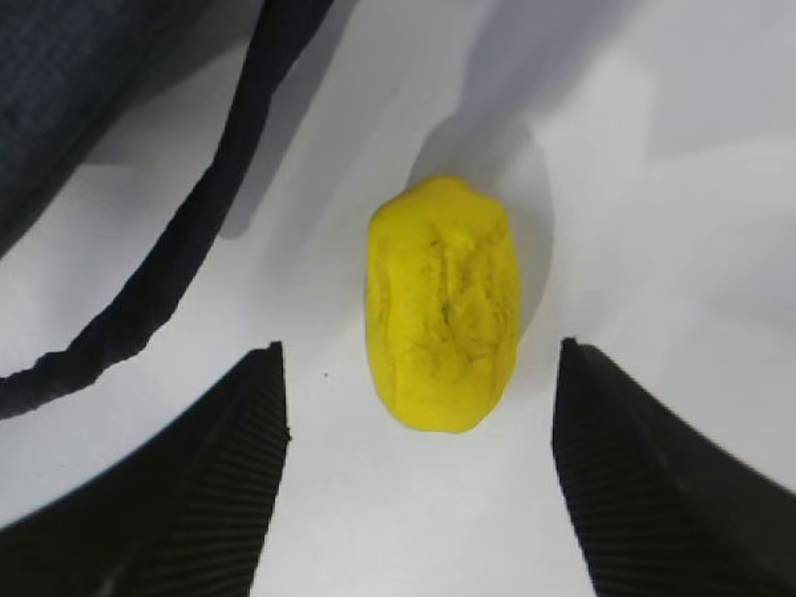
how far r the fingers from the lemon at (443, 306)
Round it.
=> 5 centimeters
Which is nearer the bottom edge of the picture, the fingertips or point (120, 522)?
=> point (120, 522)
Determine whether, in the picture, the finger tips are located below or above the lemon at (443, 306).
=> below
